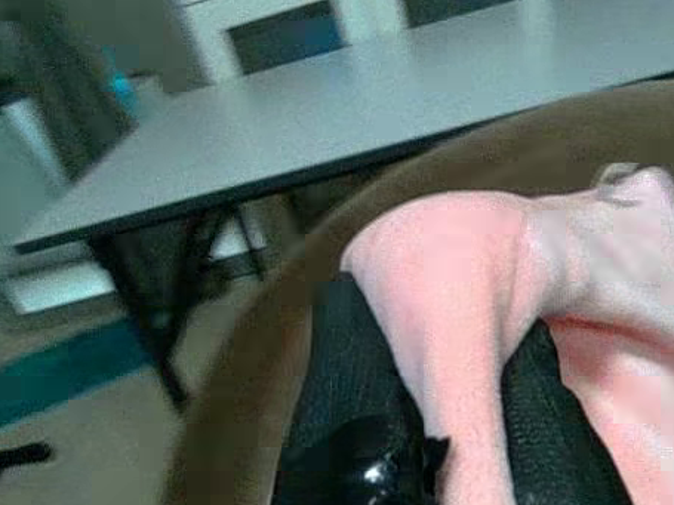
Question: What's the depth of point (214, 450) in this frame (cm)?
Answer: about 38.9 cm

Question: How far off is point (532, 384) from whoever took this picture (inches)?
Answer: about 2.5 in

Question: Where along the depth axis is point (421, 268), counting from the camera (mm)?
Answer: about 69 mm

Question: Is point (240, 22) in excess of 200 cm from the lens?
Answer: nope

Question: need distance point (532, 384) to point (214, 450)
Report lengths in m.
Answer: about 0.359 m

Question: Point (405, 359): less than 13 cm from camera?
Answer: yep

